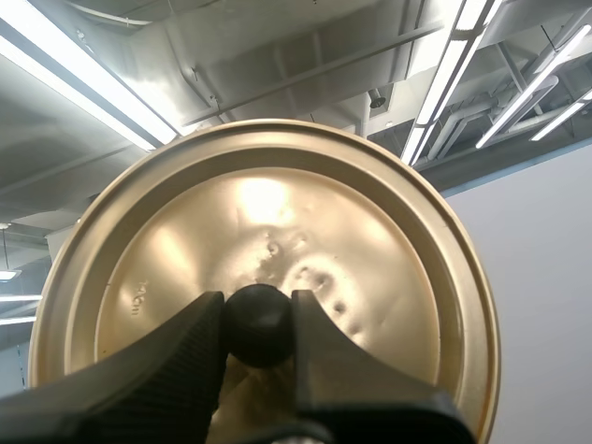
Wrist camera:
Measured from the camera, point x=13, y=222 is 3.59 metres away.
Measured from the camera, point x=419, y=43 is 2.50 metres away.
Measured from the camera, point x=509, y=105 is 3.99 metres away.
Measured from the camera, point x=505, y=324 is 0.49 metres away.
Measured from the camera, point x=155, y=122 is 2.23 metres away.
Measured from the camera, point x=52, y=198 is 3.11 metres away.
